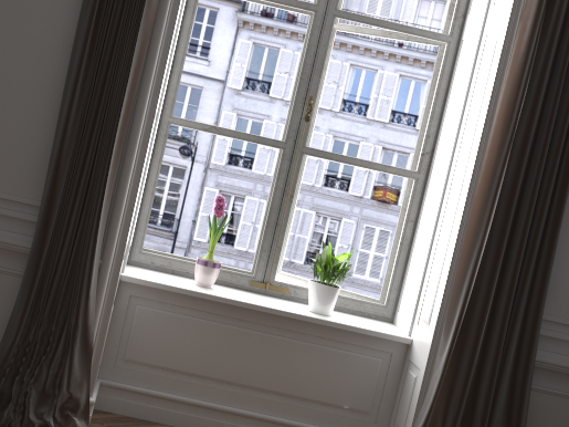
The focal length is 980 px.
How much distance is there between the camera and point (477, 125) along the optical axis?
4669 millimetres

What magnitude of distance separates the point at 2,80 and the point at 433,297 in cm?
225

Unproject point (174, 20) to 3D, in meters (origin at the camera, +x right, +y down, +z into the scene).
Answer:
(-0.50, -0.87, 4.36)

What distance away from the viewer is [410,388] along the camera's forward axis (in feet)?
15.7

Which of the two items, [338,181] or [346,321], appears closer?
[346,321]

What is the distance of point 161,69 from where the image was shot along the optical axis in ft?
14.4

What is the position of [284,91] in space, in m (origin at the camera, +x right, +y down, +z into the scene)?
(0.00, -1.00, 8.01)

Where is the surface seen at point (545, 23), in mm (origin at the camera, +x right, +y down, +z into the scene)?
(1162, -851, 4481)

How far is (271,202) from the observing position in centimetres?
516

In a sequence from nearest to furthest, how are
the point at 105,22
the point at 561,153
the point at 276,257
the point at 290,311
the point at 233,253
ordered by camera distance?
1. the point at 105,22
2. the point at 561,153
3. the point at 290,311
4. the point at 276,257
5. the point at 233,253

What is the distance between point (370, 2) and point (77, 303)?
180 inches

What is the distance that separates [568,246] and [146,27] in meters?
2.19

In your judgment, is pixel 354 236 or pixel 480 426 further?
pixel 354 236

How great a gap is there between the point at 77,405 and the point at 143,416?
24.6 inches

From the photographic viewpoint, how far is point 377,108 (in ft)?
26.4

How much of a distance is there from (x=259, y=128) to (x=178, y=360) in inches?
137

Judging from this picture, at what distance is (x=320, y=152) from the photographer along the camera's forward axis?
5.16 metres

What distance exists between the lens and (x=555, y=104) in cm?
445

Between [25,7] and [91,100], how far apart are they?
51 cm

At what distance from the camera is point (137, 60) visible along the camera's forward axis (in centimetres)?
425

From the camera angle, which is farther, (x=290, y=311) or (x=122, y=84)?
(x=290, y=311)

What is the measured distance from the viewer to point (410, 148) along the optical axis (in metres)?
8.06

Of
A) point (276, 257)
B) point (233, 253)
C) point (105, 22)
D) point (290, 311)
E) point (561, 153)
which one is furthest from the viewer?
point (233, 253)
